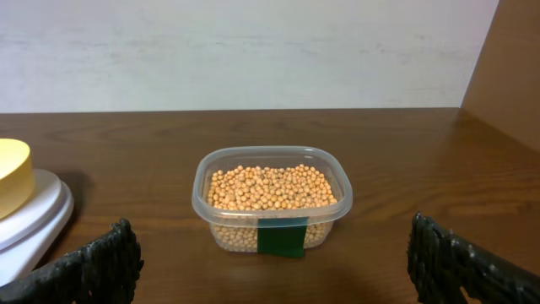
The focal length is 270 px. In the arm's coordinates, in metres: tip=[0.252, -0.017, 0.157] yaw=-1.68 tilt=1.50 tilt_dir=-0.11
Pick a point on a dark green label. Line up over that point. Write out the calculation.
Dark green label: pixel (283, 239)
Spot straight below the gripper: below the image
Offset right in the image ≈ 0.017 m
Offset up in the image ≈ 0.130 m
Image right, in the arm's axes = (cos(yaw), sin(yaw)) = (cos(-1.68), sin(-1.68)) = (-0.109, -0.994)
Image up, in the arm's axes = (-sin(yaw), cos(yaw)) = (0.994, -0.109)
Move = offset right * image right + offset up * image up = 0.017 * (-0.109, -0.994) + 0.130 * (0.994, -0.109) = (0.127, -0.031) m
Target = tip + move = (0.252, -0.017) + (0.127, -0.031) = (0.379, -0.048) m
Length of the move = sqrt(0.127^2 + (-0.031)^2) = 0.131 m
Lined up before moving (within 0.02 m)? 0.131 >= 0.02, so no
